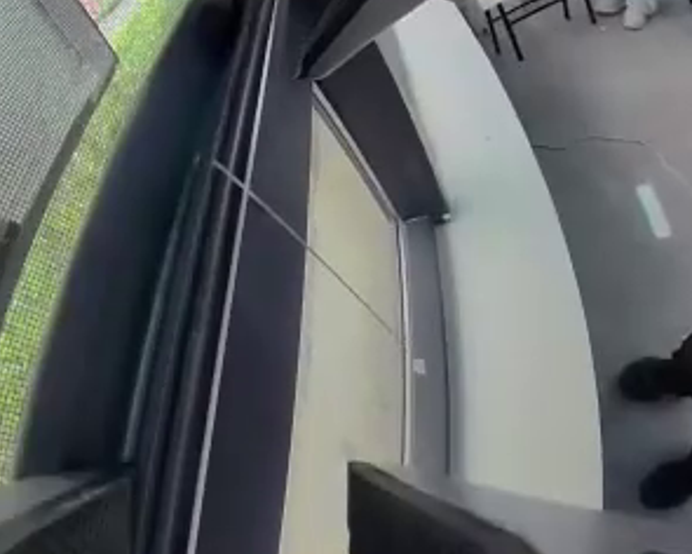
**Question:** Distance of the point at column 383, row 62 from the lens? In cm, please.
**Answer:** 53.7

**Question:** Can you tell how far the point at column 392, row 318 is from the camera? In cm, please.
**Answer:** 82.3

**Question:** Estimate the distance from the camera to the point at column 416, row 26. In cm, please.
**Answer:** 128.8

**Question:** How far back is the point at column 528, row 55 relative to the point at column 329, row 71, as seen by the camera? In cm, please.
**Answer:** 133.1

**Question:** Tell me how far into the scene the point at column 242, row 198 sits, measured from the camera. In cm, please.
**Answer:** 16.3

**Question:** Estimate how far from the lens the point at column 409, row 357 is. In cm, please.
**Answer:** 77.5

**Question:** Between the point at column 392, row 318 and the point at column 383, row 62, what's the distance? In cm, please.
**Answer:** 51.9

